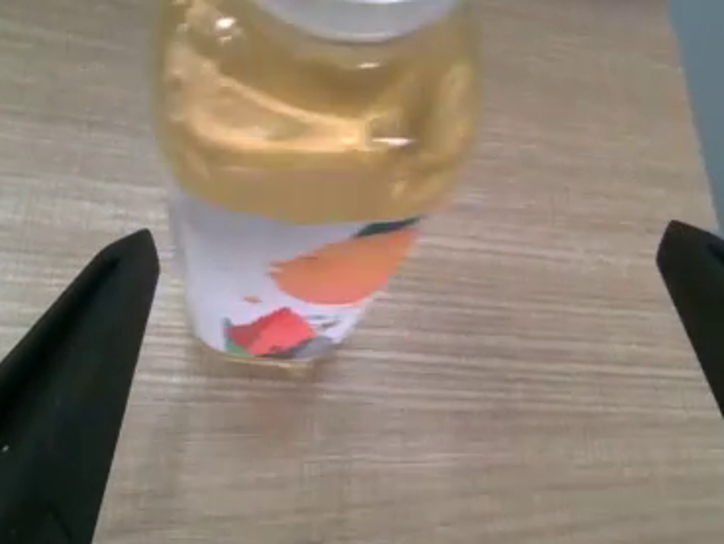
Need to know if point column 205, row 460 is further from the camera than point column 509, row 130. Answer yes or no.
No.

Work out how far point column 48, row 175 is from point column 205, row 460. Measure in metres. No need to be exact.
0.12 m.

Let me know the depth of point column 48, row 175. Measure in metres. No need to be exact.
0.24 m.

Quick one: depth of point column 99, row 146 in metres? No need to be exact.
0.25 m.

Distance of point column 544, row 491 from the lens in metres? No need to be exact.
0.25 m.

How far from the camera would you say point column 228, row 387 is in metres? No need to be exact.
0.23 m.

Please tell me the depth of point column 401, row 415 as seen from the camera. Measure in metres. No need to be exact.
0.25 m.

